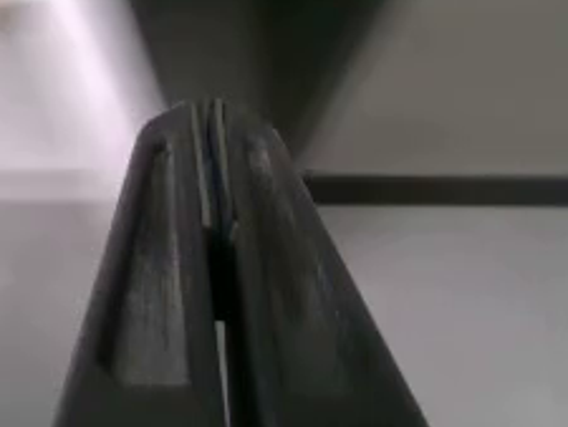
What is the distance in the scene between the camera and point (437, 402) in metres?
1.020

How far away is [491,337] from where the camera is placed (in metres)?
1.045

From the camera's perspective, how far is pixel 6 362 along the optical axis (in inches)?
37.42

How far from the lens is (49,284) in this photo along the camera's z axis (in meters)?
0.975

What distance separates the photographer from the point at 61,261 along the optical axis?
0.977 metres

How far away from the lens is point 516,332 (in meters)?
1.051
